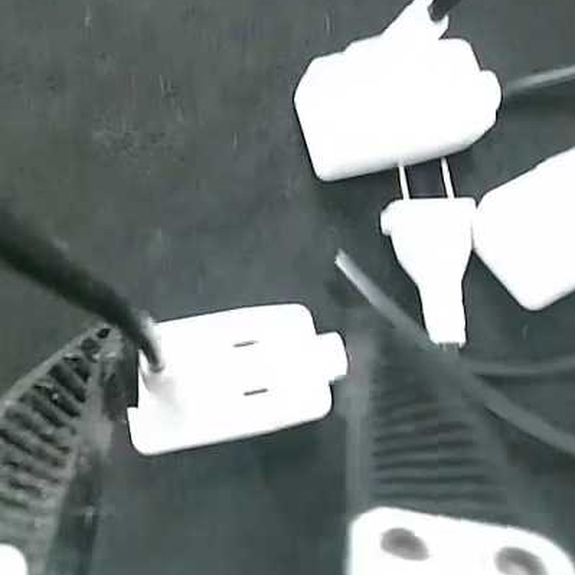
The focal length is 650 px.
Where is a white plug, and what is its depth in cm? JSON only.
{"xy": [407, 97], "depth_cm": 17.6}
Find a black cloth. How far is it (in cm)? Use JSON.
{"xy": [110, 61], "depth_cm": 19.9}
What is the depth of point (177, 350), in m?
0.158
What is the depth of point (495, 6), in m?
0.208
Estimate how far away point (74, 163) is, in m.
0.191
